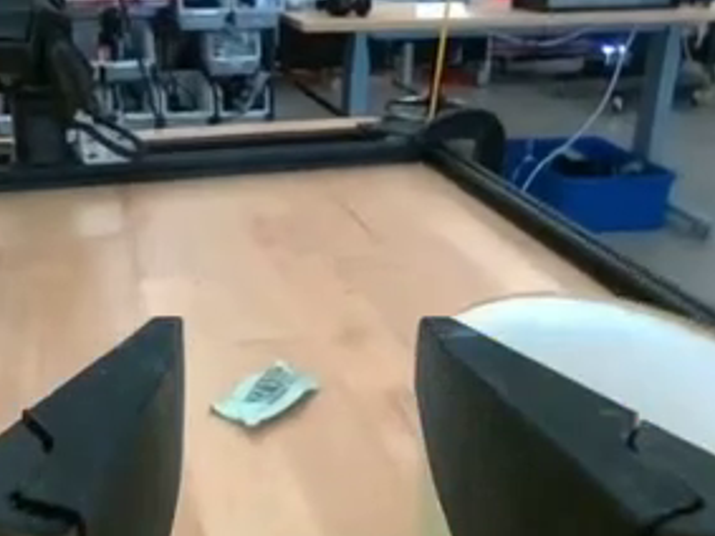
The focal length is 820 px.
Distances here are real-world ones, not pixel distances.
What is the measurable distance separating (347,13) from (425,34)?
9.14 inches

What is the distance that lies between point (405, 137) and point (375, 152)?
0.03 m

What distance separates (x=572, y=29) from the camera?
2529 millimetres

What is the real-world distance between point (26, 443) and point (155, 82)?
2262 millimetres

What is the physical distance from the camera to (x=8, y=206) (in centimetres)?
64.6

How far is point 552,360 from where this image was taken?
0.24 metres

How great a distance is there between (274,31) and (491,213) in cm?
170.5

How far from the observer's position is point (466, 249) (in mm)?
615

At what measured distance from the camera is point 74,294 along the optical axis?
51.2 cm

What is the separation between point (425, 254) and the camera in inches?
23.87

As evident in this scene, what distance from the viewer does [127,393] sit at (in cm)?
7.9

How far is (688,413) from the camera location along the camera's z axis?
220mm

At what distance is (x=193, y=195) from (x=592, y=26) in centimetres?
214.1

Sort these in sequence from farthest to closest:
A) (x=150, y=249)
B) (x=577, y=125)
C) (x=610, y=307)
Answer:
1. (x=577, y=125)
2. (x=150, y=249)
3. (x=610, y=307)

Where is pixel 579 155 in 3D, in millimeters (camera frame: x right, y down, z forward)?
(764, -401, 3028)

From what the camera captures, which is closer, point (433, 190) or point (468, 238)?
point (468, 238)

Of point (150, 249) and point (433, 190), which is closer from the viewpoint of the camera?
point (150, 249)

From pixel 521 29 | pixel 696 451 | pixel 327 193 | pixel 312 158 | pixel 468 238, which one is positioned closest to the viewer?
pixel 696 451

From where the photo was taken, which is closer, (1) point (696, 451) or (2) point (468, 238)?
(1) point (696, 451)

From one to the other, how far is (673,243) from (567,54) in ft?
7.65

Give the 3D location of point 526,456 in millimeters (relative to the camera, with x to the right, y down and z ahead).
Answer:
(15, 17, 81)

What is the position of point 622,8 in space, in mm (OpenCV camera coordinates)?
(790, -789, 2593)

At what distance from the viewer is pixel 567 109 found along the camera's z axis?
4060mm
